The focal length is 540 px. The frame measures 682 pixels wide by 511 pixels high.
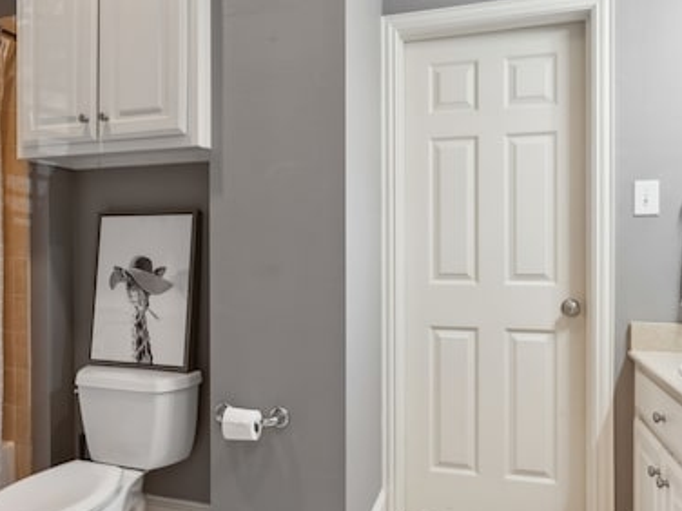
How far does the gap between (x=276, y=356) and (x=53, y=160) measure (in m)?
1.13

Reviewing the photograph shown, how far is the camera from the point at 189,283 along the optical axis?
6.45 feet

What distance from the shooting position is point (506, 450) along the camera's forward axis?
2.15 meters

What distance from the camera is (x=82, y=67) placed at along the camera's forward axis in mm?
1783

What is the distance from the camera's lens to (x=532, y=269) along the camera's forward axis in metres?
2.10

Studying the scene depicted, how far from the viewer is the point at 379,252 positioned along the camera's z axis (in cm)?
210

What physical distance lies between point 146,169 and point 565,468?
1973mm

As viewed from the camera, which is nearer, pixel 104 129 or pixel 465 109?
pixel 104 129

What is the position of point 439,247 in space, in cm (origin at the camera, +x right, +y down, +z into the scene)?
(39, -3, 219)

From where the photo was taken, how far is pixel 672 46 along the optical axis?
6.16 feet

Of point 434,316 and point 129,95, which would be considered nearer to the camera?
point 129,95

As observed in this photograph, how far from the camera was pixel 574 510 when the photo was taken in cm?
211

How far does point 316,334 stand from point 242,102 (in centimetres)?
77

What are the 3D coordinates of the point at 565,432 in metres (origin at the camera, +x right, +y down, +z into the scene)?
(0.83, 0.66, 2.10)

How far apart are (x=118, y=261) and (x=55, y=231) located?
307 millimetres

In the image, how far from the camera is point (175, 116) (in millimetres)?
1676

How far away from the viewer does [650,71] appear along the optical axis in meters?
1.90

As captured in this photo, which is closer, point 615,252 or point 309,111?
point 309,111

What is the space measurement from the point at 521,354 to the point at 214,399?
1.16 meters

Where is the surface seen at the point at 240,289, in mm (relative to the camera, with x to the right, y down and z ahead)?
(-329, 107, 1724)

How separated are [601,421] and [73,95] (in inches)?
85.3
